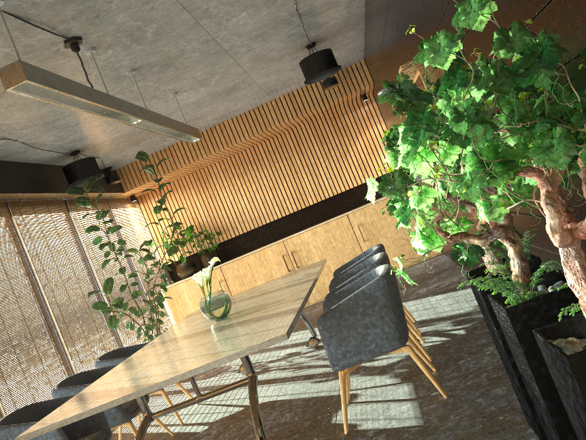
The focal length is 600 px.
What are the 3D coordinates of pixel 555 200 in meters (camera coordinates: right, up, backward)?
(0.74, 0.06, -1.73)

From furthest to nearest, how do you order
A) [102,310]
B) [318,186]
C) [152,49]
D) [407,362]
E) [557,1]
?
1. [318,186]
2. [102,310]
3. [152,49]
4. [407,362]
5. [557,1]

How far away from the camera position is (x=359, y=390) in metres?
5.02

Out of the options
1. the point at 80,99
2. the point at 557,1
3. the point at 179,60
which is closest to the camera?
the point at 557,1

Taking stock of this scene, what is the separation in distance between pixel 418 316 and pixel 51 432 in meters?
3.93

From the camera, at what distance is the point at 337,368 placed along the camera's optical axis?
4220 millimetres

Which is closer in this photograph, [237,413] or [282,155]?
[237,413]

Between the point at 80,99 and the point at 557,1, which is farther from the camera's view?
the point at 80,99

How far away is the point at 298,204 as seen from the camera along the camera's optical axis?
1123 centimetres

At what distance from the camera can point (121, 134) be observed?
821 centimetres

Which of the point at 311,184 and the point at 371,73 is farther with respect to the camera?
the point at 311,184

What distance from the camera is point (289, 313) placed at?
13.6 feet

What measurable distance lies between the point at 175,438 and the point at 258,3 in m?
4.20

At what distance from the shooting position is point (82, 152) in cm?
832

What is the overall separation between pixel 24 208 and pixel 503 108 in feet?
23.1

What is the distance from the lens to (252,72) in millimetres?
7844

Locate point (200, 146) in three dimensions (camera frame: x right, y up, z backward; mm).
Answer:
(-1576, 1246, -10226)

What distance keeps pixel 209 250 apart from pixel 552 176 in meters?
9.56

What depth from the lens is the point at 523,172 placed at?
5.84ft

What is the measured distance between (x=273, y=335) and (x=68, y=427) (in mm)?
2539

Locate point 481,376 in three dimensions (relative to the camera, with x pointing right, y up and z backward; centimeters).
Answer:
(132, -109, -426)

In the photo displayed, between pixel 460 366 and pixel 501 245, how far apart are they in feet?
6.85

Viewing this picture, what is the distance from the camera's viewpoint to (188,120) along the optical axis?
9.00m
